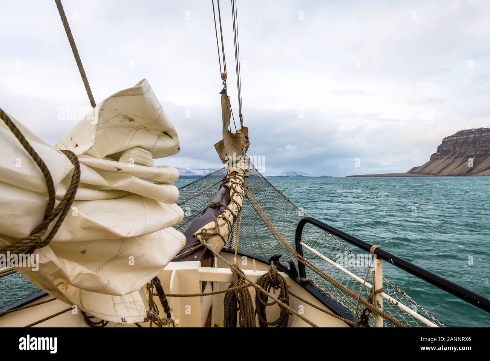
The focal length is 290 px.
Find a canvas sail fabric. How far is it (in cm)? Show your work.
Pixel: (229, 213)
Opposite edges: (212, 248), (246, 161)
Apparent span = √((246 − 212)² + (248 − 161)²) = 93 px
True span ≈ 132.2 cm
Depth = focal length × true span / apparent span = 290 × 132.2 / 93 = 412.2 cm
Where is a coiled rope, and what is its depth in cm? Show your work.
Pixel: (264, 298)
Opposite edges: (271, 265), (272, 326)
Apparent span = √((272 − 271)² + (326 − 265)²) = 61 px
True span ≈ 55.8 cm
Depth = focal length × true span / apparent span = 290 × 55.8 / 61 = 265.3 cm
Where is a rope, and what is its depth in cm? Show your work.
Pixel: (314, 266)
Opposite edges: (245, 188), (404, 326)
Apparent span = √((404 − 245)² + (326 − 188)²) = 211 px
True span ≈ 170.0 cm
Depth = focal length × true span / apparent span = 290 × 170.0 / 211 = 233.6 cm
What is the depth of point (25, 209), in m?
1.180
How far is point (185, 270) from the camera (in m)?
2.730
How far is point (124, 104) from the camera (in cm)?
152.0
